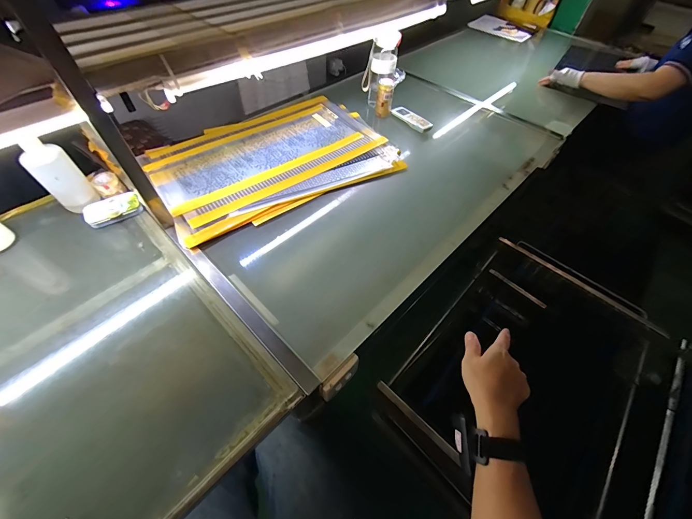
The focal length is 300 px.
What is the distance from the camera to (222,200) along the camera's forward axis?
0.72 m

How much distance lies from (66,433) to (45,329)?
18.4 centimetres

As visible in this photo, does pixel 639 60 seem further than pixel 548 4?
No

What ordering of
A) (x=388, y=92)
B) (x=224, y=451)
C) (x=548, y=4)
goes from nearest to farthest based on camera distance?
1. (x=224, y=451)
2. (x=388, y=92)
3. (x=548, y=4)

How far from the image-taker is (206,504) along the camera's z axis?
498 mm

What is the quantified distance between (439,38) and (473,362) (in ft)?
5.73

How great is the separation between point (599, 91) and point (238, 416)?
4.789ft

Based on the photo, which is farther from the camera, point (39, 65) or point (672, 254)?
point (672, 254)

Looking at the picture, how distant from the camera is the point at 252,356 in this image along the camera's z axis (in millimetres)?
516

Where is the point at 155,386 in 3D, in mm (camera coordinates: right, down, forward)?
(-315, 209, 490)

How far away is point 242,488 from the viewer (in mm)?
531

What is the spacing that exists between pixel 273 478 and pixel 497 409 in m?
0.41

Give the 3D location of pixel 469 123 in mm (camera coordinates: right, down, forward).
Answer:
(626, -695, 1508)

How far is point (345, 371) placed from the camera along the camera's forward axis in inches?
21.35

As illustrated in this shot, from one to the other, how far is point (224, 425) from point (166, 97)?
1.867 ft

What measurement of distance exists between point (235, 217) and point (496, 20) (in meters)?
1.75

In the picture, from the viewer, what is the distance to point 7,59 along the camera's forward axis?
441 millimetres

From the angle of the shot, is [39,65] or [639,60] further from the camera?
[639,60]

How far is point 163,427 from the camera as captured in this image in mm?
454

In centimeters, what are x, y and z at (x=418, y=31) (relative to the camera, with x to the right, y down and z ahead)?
(36.3, -113.7, 147.6)

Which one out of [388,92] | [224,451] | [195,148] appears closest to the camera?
[224,451]

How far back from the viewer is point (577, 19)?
1.50 meters

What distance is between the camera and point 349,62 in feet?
6.80
